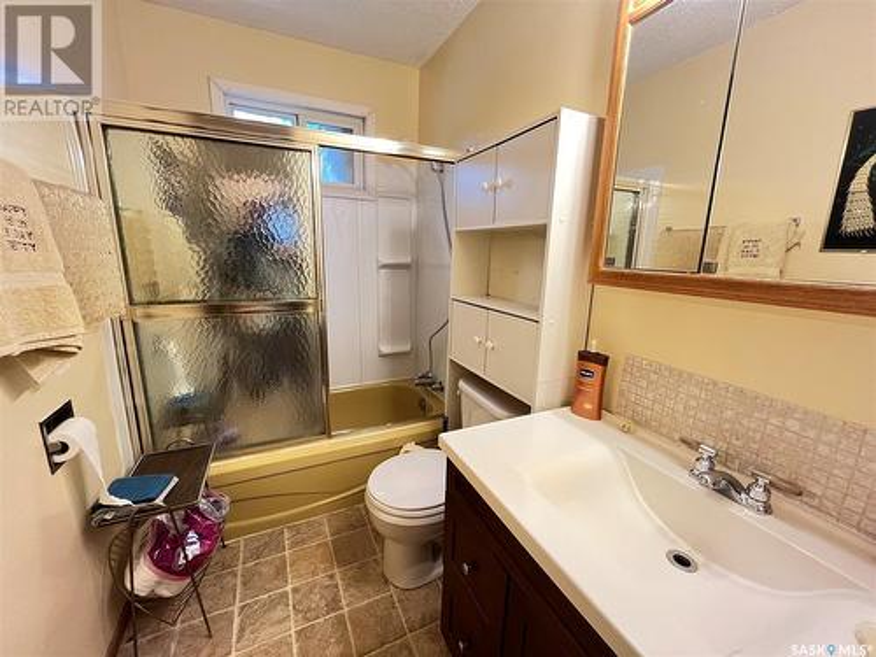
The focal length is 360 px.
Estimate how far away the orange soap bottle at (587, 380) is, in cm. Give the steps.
Edge pixels: (593, 350), (584, 418)
True size ≈ 22.3 cm
Size in the image = sqrt((593 - 584)^2 + (418 - 350)^2) = 69 px
Depth = focal length * true size / size in the image = 360 * 22.3 / 69 = 116.3 cm
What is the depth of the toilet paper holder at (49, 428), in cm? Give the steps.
Edge pixels: (67, 400), (52, 474)
True size ≈ 19.5 cm
Size in the image = sqrt((67 - 52)^2 + (474 - 400)^2) = 76 px
Depth = focal length * true size / size in the image = 360 * 19.5 / 76 = 92.4 cm
